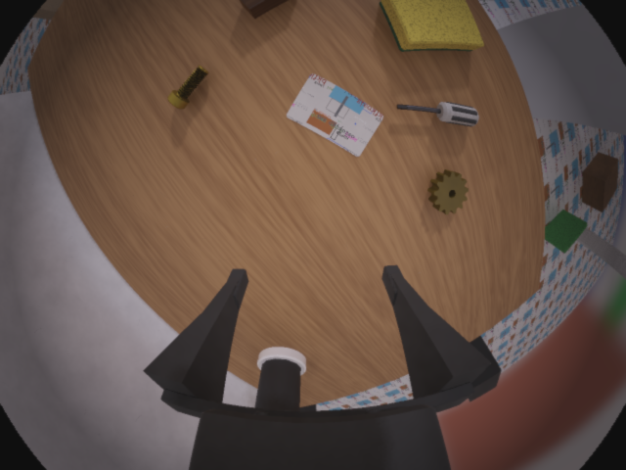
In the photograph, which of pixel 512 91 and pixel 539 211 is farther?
pixel 539 211

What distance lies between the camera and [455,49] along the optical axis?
0.492 ft

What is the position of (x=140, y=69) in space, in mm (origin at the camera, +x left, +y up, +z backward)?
(214, 205, -157)

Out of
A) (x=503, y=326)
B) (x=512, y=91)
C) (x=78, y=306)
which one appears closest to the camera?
(x=512, y=91)

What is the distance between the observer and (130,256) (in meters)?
0.270

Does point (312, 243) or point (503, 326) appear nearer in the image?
point (312, 243)

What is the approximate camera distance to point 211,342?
0.270ft

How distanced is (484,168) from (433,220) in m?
0.103

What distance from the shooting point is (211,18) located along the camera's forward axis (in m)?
0.141

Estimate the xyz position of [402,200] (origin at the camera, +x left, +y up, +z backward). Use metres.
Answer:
(-0.103, 0.040, -0.237)

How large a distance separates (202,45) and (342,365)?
1.776ft

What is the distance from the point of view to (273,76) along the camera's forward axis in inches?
7.08

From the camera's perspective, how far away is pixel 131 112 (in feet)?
0.593

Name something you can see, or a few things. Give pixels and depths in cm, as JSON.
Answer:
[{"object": "card", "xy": [335, 115], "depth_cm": 19.8}, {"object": "gear", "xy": [443, 189], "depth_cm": 21.4}, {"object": "sponge", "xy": [430, 27], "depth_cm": 12.7}, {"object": "screwdriver", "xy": [449, 113], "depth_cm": 17.2}, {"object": "bolt", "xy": [187, 88], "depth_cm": 16.5}]

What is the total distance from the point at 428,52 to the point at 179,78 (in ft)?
0.915

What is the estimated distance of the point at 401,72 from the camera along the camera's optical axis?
175mm

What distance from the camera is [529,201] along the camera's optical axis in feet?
0.758

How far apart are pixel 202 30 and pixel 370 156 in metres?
0.242
